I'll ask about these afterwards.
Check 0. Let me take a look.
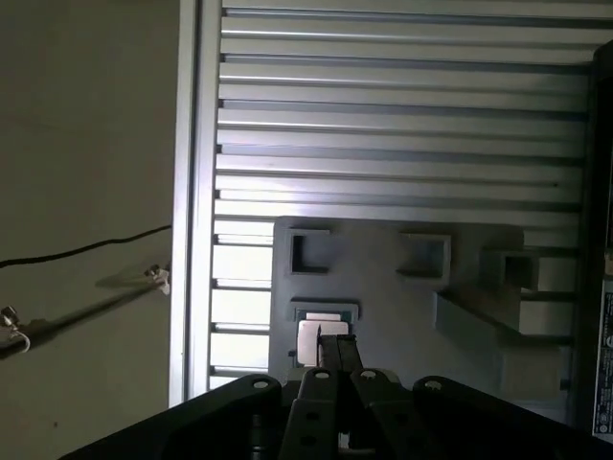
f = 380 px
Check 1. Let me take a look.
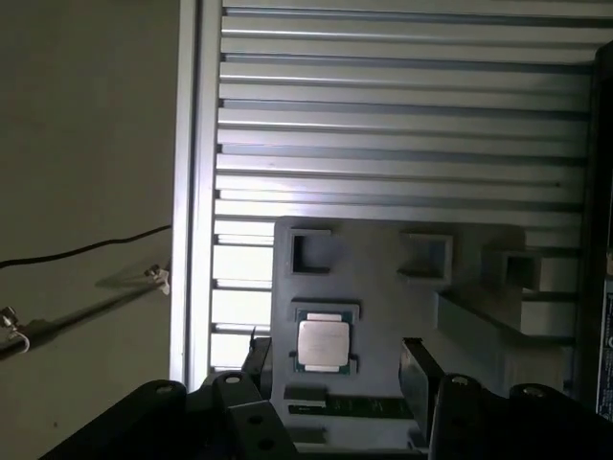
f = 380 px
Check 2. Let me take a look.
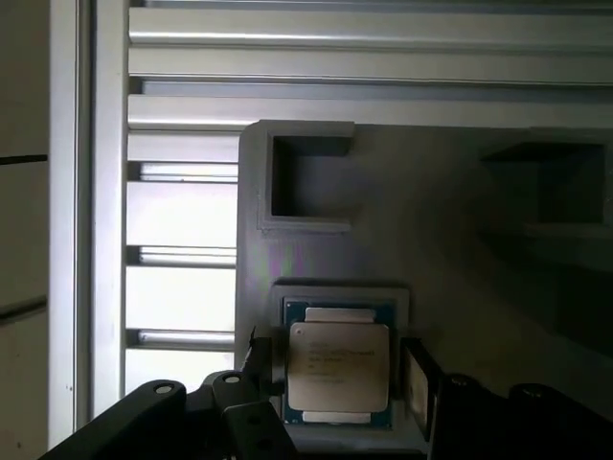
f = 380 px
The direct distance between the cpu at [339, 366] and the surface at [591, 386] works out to 0.118 metres.
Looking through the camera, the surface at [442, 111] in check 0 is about 0.330 metres away.
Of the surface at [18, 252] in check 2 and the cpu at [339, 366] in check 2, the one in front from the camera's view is the cpu at [339, 366] in check 2.
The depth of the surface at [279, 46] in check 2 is 0.175 metres.
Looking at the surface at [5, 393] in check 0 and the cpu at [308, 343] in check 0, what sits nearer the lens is the cpu at [308, 343] in check 0.
